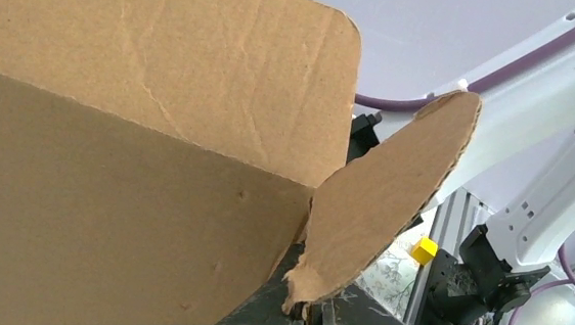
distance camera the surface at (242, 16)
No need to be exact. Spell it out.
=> six inches
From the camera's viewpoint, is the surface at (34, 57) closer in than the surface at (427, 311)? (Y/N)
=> Y
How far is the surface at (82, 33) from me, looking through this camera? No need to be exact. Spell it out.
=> five inches
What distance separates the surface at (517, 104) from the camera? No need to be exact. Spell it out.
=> ten inches
